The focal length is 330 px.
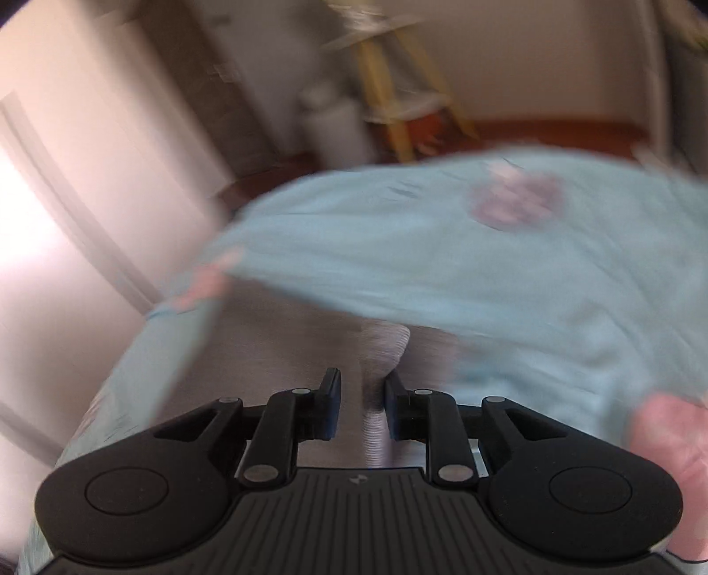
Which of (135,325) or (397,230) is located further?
(135,325)

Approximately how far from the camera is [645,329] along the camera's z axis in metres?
0.18

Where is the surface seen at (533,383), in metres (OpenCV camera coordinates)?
(0.117, 0.055, 0.200)

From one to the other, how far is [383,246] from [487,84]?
177.8 cm

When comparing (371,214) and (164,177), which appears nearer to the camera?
(371,214)

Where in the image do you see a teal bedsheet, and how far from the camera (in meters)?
(443, 248), 0.313 meters

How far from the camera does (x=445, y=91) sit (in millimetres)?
1552

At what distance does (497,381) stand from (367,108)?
6.025 feet

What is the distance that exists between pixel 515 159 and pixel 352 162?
155.1 cm

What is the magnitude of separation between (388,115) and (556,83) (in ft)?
3.31

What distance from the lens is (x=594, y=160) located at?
0.941 ft

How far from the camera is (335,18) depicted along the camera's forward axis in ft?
4.81

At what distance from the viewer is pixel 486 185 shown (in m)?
0.34

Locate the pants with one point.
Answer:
(288,350)

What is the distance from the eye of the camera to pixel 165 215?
1185 millimetres

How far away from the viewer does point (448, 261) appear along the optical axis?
0.988 ft

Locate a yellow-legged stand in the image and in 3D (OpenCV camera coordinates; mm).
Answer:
[379,85], at (90, -1091, 1410)

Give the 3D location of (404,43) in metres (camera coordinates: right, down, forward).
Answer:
(0.225, -1.353, 1.337)

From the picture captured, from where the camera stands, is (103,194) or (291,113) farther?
(291,113)

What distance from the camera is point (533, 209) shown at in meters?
0.29
